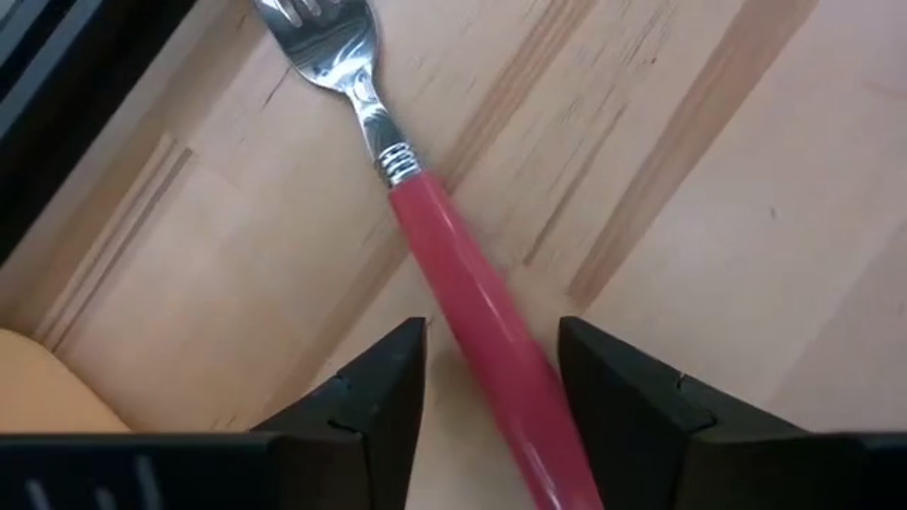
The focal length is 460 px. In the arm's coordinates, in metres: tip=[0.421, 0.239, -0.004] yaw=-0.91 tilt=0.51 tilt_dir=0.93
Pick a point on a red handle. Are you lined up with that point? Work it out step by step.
Red handle: pixel (489, 347)
Spot straight below the gripper: (498, 338)
Offset right in the image ≈ -0.001 m
Offset up in the image ≈ -0.002 m
Image right, in the arm's axes = (cos(yaw), sin(yaw)) = (cos(-0.91), sin(-0.91)) = (0.614, -0.790)
Image up, in the arm's axes = (-sin(yaw), cos(yaw)) = (0.790, 0.614)
Move = offset right × image right + offset up × image up = -0.001 × (0.614, -0.790) + (-0.002) × (0.790, 0.614) = (-0.002, 0.000) m
Goal = tip + move = (0.421, 0.239) + (-0.002, 0.000) = (0.419, 0.239) m
Distance to move = √((-0.002)² + 0.000²) = 0.002 m
Lined up (within 0.02 m)? 0.002 < 0.02, so yes
